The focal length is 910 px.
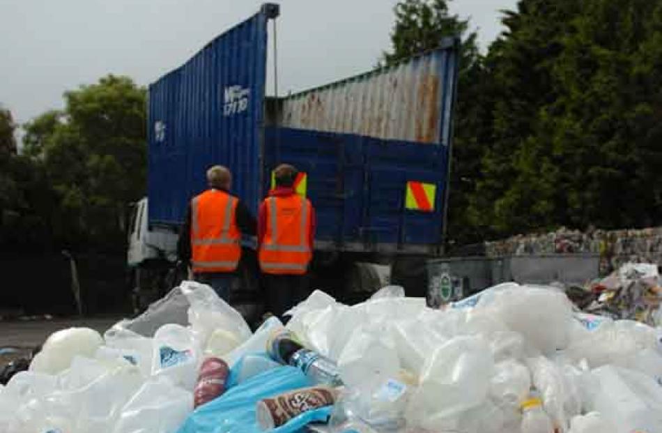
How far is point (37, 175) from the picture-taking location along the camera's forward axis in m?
23.4

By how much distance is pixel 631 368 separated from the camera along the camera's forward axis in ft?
9.32

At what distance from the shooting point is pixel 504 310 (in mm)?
2867

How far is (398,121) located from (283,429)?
7.61m

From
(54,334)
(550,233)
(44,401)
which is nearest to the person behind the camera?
(44,401)

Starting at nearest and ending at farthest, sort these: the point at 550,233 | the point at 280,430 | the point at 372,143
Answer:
the point at 280,430 → the point at 372,143 → the point at 550,233

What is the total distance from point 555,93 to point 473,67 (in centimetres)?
434

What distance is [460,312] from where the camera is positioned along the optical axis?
3.03 meters

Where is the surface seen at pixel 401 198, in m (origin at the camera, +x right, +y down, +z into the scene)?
(0.70, -0.18, 9.05)

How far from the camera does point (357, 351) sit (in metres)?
2.66

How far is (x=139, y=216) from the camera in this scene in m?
14.7

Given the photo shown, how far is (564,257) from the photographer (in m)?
6.25

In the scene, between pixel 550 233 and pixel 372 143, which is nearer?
pixel 372 143

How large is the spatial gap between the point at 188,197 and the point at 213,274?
14.0 feet

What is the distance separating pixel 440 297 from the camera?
7.00 meters

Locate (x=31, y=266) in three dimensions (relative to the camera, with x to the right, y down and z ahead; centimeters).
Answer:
(-689, 115, 2086)

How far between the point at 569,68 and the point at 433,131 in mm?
6495

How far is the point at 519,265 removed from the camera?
6.30m

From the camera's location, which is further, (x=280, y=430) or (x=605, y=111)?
(x=605, y=111)

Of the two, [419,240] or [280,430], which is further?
[419,240]

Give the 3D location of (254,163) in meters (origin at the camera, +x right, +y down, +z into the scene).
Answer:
(-0.70, -0.48, 8.27)

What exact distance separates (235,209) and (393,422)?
458 centimetres

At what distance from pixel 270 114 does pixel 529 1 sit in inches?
320
